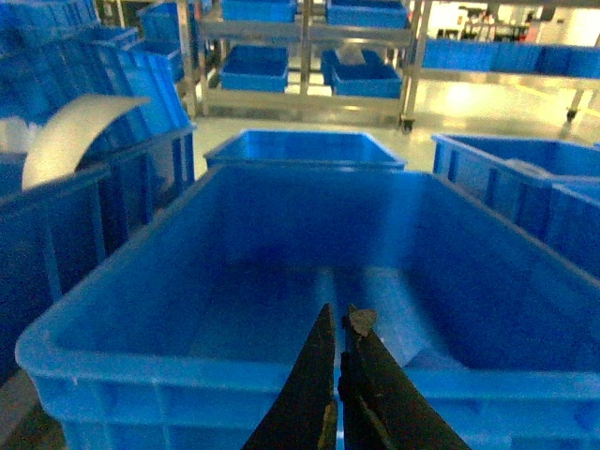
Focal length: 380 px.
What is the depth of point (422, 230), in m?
0.549
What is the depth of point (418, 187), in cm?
54.8
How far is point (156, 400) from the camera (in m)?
0.158
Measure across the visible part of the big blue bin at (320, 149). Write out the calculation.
Physical size ≈ 33.2 cm
Edges: (216, 148), (389, 150)
Apparent size = sqrt((389 - 216)^2 + (150 - 148)^2) = 173 px
